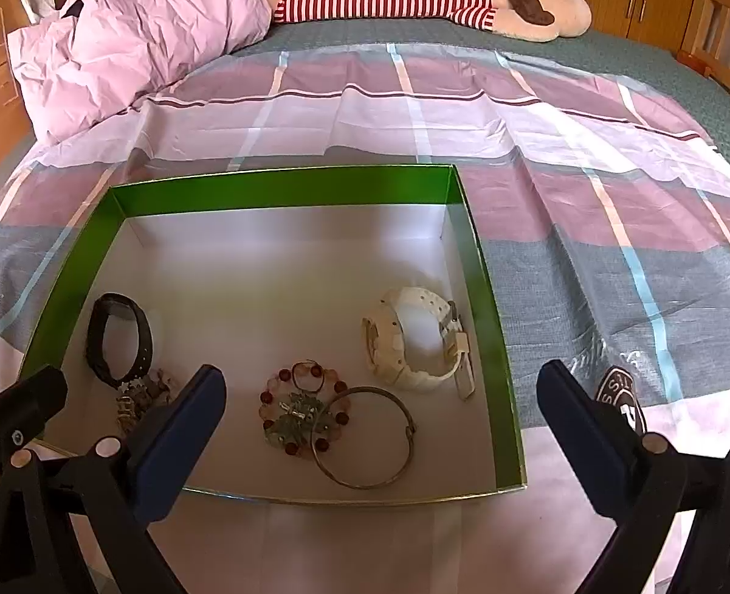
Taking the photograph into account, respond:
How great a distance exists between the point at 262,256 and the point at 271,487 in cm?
17.5

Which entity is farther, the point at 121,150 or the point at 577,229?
the point at 121,150

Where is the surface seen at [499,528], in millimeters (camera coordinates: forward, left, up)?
(173, -73, -134)

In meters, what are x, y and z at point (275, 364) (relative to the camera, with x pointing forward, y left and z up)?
(0.239, 0.059, -0.045)

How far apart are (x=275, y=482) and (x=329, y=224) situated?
18.7 centimetres

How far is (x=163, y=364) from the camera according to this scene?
0.777ft

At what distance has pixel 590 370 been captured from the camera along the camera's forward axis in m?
0.213

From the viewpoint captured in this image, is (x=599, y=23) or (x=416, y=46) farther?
(x=599, y=23)

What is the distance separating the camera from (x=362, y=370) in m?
0.235

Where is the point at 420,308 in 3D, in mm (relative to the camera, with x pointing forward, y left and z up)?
(249, -37, -8)

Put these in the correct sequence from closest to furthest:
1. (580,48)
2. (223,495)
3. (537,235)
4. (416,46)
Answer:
1. (223,495)
2. (537,235)
3. (416,46)
4. (580,48)

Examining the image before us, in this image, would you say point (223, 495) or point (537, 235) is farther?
point (537, 235)

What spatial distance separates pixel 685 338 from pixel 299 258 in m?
0.331

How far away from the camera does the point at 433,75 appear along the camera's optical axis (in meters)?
0.497

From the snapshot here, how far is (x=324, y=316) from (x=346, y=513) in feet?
0.434

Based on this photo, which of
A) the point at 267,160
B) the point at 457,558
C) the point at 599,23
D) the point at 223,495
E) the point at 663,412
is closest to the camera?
the point at 223,495

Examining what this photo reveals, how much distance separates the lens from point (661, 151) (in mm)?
386

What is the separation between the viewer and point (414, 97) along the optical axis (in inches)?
17.74

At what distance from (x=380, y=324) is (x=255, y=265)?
0.129 meters

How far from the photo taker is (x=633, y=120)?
43.6 cm

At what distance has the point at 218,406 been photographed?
3.85 inches

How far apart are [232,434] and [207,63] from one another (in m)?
0.661

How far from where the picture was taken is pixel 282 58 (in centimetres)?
55.0
